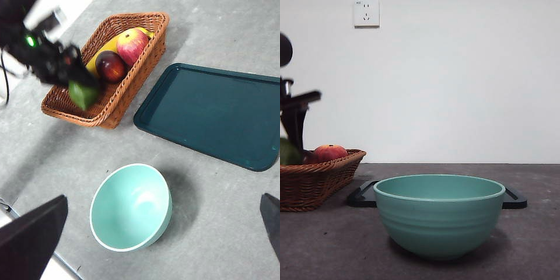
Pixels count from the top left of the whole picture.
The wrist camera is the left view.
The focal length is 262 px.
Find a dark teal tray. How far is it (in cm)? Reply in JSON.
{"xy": [220, 113], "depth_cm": 43.6}
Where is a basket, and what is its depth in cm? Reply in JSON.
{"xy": [121, 87], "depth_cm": 48.0}
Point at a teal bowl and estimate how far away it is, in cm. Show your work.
Position in the image: (129, 206)
Endpoints: (90, 207), (172, 207)
Size in the image = 172 - 90 = 82 px
Physical size ≈ 11.8 cm
Depth = focal length * physical size / size in the image = 262 * 11.8 / 82 = 37.7 cm
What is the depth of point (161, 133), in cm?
45.9
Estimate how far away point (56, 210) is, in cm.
11.2
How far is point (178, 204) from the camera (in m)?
0.387
